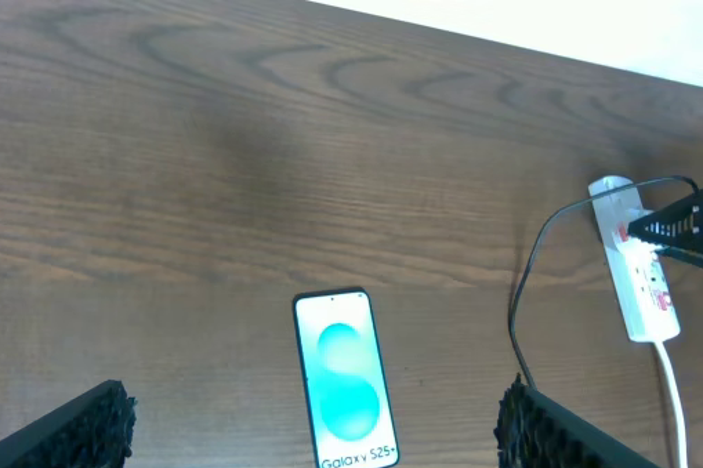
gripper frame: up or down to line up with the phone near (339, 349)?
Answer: Down
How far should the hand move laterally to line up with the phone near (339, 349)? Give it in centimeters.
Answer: Right 1.7 cm
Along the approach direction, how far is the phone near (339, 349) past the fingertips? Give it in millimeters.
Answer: Around 255 mm
